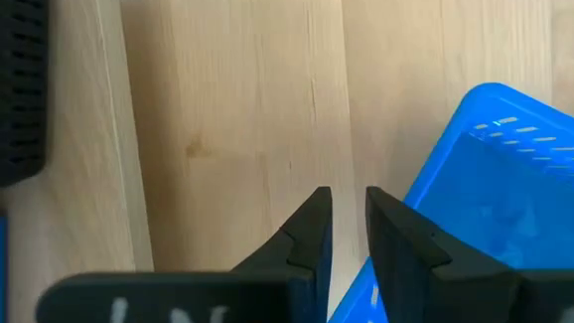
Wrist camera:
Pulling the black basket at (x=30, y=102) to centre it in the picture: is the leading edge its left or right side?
right
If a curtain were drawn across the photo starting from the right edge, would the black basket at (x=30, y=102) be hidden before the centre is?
no
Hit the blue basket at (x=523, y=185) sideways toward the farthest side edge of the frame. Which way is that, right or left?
left
